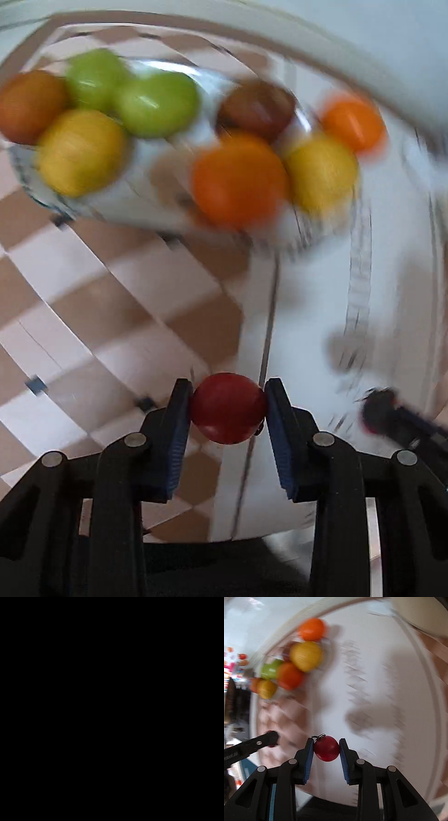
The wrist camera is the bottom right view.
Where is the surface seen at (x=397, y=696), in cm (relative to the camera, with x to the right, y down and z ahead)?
(9.8, -2.0, 14.8)

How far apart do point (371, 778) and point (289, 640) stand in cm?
44.7

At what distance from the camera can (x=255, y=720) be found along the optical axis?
0.364 m

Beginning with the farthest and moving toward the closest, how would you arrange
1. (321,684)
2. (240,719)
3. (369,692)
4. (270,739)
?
(240,719) → (321,684) → (369,692) → (270,739)

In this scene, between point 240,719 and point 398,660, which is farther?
point 240,719

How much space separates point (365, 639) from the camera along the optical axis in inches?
7.10

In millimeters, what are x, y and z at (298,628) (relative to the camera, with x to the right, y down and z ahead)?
(-133, -309, 299)

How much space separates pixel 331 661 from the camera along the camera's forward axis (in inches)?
8.29

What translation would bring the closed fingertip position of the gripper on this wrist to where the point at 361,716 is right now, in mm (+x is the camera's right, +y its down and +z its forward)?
(53, -31, 46)

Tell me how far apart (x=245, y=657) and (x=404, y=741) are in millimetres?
733

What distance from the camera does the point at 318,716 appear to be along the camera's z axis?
211 mm

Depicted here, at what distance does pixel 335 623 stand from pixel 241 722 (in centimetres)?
66.0

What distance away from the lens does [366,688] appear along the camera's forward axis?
0.173 meters

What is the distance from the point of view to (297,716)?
0.784 ft

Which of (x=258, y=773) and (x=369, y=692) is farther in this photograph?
(x=369, y=692)

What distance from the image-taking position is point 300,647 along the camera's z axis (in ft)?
0.547

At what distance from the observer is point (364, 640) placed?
0.181 meters

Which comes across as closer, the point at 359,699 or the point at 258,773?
the point at 258,773

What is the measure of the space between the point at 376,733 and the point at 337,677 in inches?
4.88

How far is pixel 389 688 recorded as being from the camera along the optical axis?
0.155 meters

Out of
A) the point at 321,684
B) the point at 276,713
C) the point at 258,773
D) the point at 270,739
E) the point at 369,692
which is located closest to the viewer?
the point at 258,773

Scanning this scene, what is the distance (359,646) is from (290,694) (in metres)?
0.201

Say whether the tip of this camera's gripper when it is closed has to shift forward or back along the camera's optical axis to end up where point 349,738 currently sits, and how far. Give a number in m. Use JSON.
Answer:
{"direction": "forward", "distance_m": 0.050}

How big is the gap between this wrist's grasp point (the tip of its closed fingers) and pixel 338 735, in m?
0.062

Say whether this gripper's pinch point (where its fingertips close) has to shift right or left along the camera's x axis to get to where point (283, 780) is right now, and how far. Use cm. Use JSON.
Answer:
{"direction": "left", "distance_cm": 2.3}

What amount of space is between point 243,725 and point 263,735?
0.546 metres

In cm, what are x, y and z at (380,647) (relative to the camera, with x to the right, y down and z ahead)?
(8.7, -11.7, 16.6)
